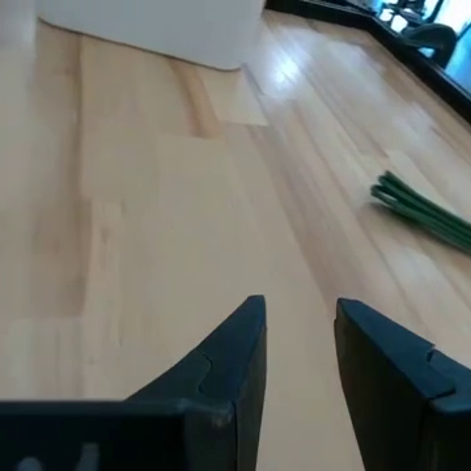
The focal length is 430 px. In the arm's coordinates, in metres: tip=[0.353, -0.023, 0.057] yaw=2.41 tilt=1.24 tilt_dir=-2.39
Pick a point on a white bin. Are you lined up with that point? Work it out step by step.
White bin: pixel (199, 32)
Where the gripper would land, going straight down: (243, 434)
Offset right in the image ≈ -0.061 m
Offset up in the image ≈ 0.296 m
Image right, in the arm's axes = (cos(yaw), sin(yaw)) = (cos(2.41), sin(2.41)) = (-0.744, 0.668)
Image up, in the arm's axes = (-sin(yaw), cos(yaw)) = (-0.668, -0.744)
Move = offset right × image right + offset up × image up = -0.061 × (-0.744, 0.668) + 0.296 × (-0.668, -0.744) = (-0.152, -0.261) m
Target = tip + move = (0.353, -0.023) + (-0.152, -0.261) = (0.201, -0.284) m
Distance to move = √((-0.152)² + (-0.261)²) = 0.302 m
Lined up (within 0.02 m)? 0.302 ≥ 0.02, so no
